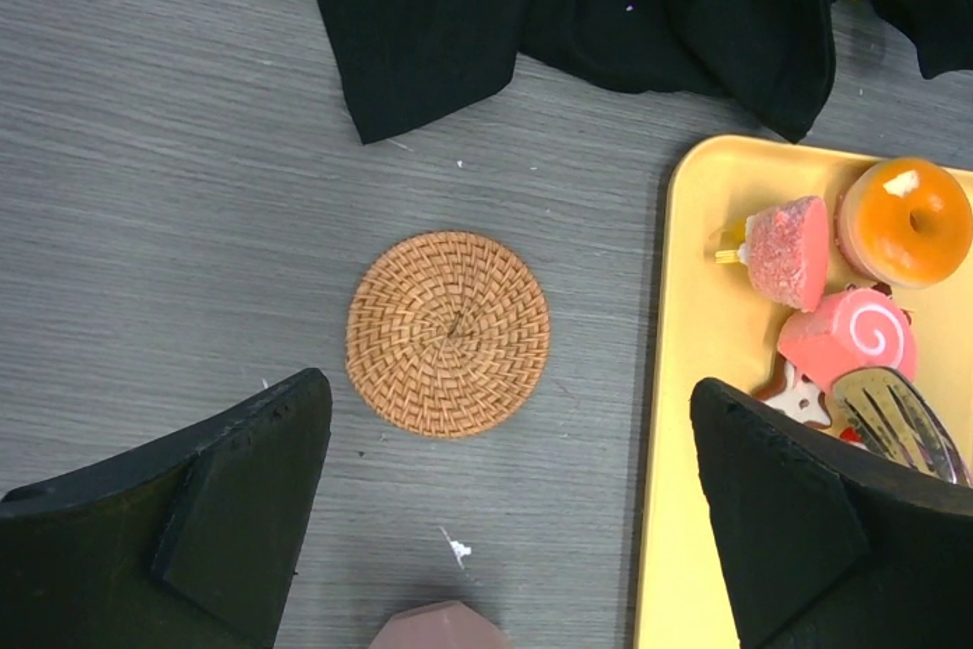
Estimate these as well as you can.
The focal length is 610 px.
<question>Were the photo printed and hung upside down on a wall, which of the pink swirl roll at pixel (845, 337) or the orange donut at pixel (906, 216) would be seen nearer the ceiling?</question>
<answer>the pink swirl roll</answer>
<question>For a narrow frame that holds only half the photo, left or right, which half should go in so the pink swirl roll at pixel (845, 337) is excluded?</question>
<answer>left</answer>
<question>Suppose I mirror this picture across its vertical axis. Would the pink swirl roll at pixel (845, 337) then appear on the right or left?</question>
<answer>left</answer>
